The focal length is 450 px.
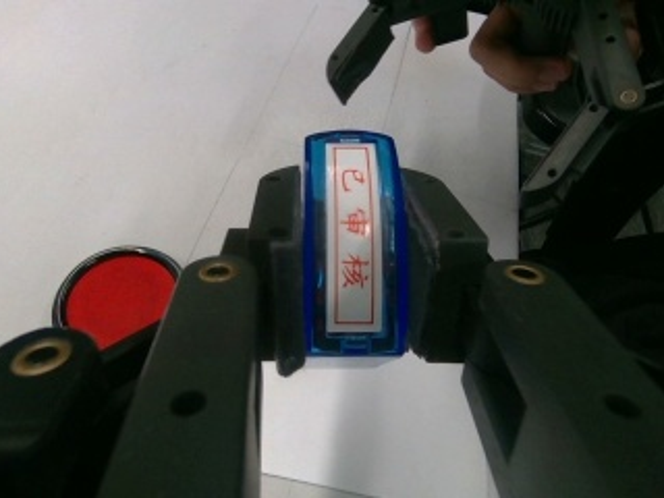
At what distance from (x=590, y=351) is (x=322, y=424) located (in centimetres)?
18.2

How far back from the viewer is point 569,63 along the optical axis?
0.223m

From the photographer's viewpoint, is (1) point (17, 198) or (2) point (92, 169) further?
(2) point (92, 169)

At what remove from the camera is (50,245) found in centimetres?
25.3

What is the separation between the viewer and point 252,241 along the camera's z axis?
0.088m

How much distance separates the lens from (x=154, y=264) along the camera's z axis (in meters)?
0.244

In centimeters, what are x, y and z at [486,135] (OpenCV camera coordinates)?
(12.4, -9.1, 36.6)

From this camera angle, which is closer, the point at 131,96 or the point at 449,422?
the point at 449,422

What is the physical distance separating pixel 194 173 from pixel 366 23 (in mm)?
155

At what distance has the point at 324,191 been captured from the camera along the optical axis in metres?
0.104

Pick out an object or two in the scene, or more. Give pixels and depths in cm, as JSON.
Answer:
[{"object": "blue self-inking stamp", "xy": [353, 250], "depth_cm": 10.0}]

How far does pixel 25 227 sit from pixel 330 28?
304 millimetres

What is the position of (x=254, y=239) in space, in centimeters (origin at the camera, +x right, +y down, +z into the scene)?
(-1.5, -0.2, 8.8)

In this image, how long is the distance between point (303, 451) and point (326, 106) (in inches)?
9.86

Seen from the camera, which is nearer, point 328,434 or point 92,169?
point 328,434

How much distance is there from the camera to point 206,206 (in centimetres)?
28.5

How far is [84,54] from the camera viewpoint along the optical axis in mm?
344

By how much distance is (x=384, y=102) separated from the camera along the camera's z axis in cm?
36.8
